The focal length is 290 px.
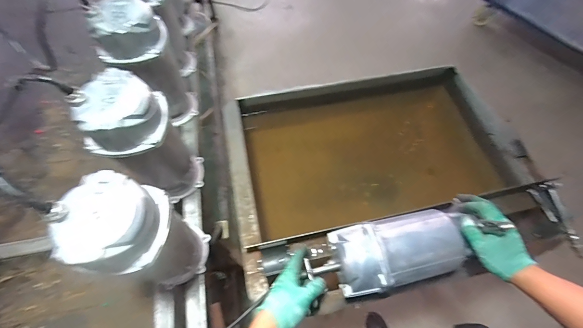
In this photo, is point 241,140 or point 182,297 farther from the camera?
point 241,140

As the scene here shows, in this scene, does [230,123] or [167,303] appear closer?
[167,303]

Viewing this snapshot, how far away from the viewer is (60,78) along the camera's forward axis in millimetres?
874

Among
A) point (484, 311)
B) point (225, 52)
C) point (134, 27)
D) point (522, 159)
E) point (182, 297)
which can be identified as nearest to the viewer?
point (134, 27)

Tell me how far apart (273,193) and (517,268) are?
0.655m

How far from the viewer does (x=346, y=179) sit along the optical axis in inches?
35.80

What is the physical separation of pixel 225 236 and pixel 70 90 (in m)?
0.511

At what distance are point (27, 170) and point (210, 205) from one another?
0.761 metres

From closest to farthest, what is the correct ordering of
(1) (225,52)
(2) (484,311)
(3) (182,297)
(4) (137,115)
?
(4) (137,115) < (3) (182,297) < (2) (484,311) < (1) (225,52)

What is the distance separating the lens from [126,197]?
0.380 m

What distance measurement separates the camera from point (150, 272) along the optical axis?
0.551m

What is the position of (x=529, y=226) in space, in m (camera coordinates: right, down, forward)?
(0.632, 0.165, 0.759)

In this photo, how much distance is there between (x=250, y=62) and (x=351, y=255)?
206.3 centimetres

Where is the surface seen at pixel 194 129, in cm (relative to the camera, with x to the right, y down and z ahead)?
(-26.3, -9.5, 77.6)

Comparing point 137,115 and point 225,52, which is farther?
point 225,52

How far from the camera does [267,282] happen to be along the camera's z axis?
607 millimetres

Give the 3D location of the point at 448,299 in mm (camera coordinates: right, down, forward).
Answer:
(647, 562, 1181)

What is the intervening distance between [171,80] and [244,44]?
1737 mm

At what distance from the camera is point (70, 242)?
35.0cm

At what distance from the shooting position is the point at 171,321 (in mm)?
573

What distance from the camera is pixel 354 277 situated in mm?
511

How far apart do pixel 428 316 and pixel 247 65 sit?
2.009m

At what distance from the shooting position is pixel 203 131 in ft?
5.428
